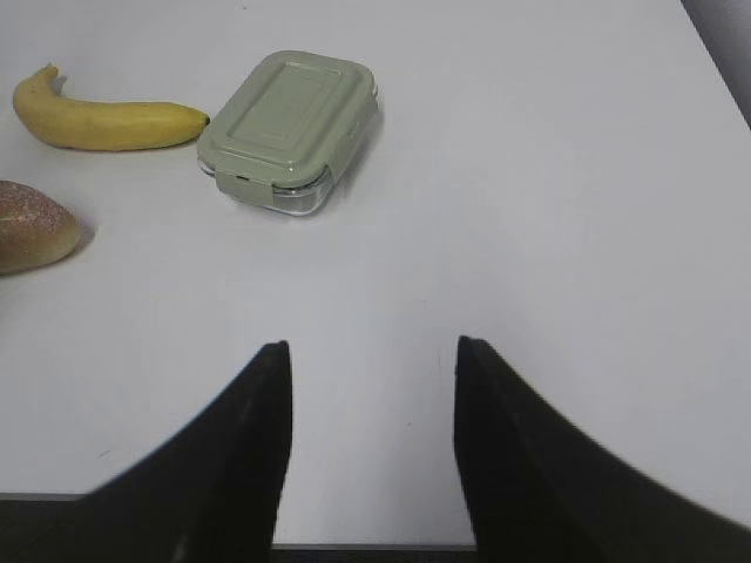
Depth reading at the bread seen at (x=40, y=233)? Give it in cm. 40.0cm
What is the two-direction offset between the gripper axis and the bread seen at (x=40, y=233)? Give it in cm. left by 22.4cm; down by 7.6cm
